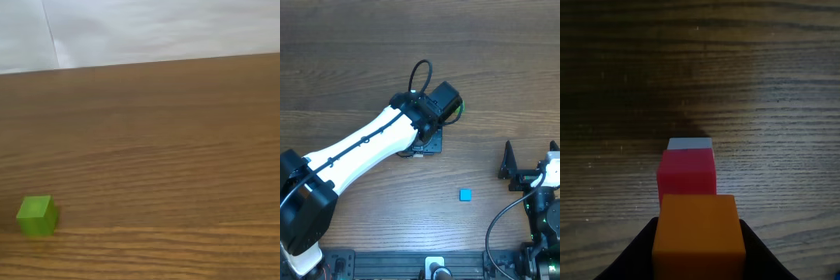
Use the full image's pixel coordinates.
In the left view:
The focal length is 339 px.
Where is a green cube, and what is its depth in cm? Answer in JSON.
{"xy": [37, 215], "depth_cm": 30.4}
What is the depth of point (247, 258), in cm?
27.5
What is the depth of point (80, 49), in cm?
63.4
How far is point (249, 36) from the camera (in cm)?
60.5
